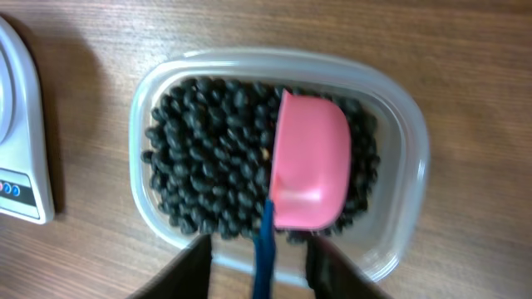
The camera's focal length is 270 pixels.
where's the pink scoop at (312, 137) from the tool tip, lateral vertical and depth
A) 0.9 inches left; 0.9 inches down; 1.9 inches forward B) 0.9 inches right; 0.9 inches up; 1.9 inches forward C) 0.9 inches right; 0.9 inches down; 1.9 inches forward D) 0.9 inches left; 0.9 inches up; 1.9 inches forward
B
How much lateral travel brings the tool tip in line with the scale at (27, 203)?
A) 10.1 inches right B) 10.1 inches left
B
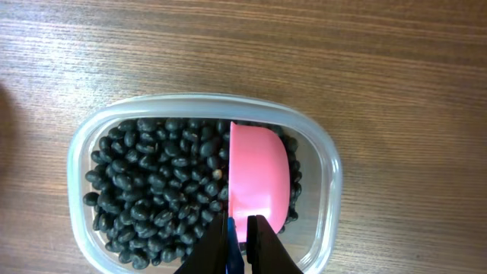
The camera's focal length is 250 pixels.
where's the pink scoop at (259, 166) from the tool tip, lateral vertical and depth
0.4 inches right; 0.0 inches up; 1.8 inches forward.
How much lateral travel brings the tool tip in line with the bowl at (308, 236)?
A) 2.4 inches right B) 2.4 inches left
A
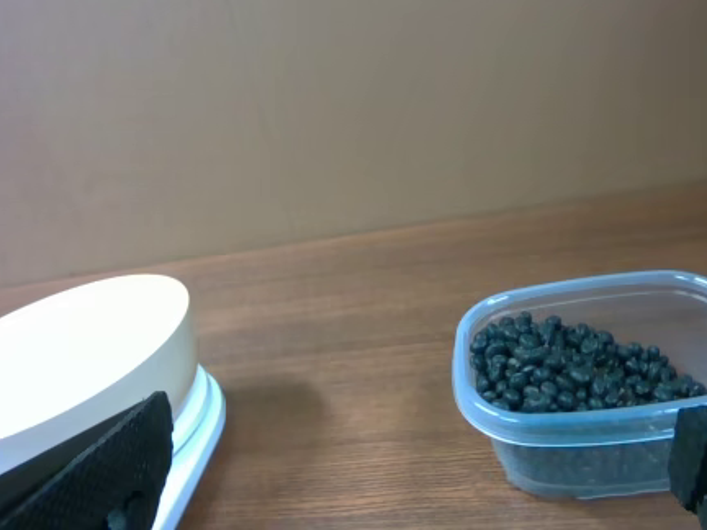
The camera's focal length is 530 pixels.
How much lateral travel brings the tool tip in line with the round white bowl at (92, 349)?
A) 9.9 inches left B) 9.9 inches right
A
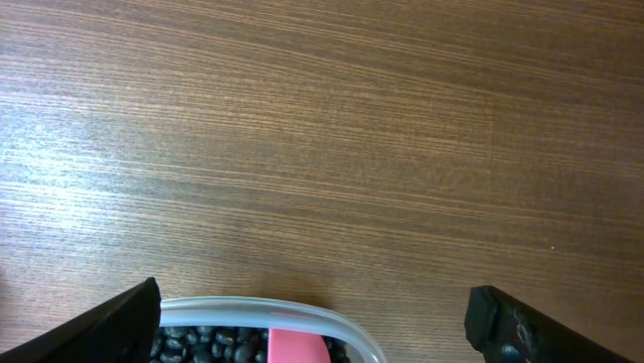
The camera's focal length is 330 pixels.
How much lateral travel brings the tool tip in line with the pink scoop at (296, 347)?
0.5 inches left.
